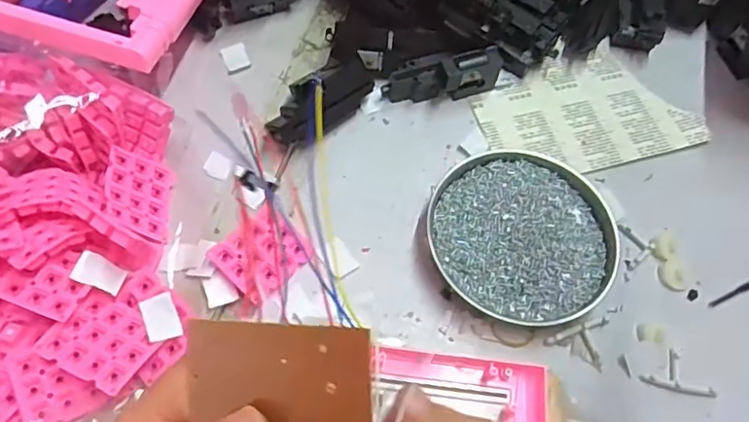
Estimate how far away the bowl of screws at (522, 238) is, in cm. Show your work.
Edge pixels: (426, 238), (619, 238)
Actual size ≈ 14.4 cm
Size in pixels = 619 − 426 = 193 px
Focal length ≈ 560 px
Distance = focal length × actual size / size in pixels = 560 × 14.4 / 193 = 41.8 cm
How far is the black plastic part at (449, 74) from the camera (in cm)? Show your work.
Edge pixels: (382, 87), (501, 70)
Actual size ≈ 10.1 cm
Size in pixels = √((501 − 382)² + (87 − 70)²) = 120 px
Distance = focal length × actual size / size in pixels = 560 × 10.1 / 120 = 47.1 cm
